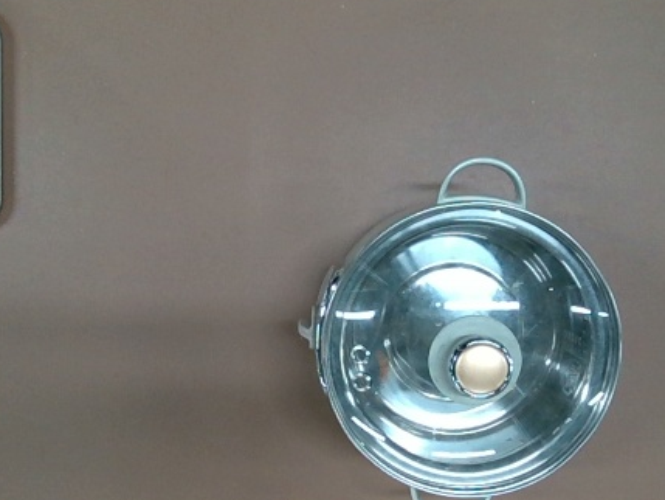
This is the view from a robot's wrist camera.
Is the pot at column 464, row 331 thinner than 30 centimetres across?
yep
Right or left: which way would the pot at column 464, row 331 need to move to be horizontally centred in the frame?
left
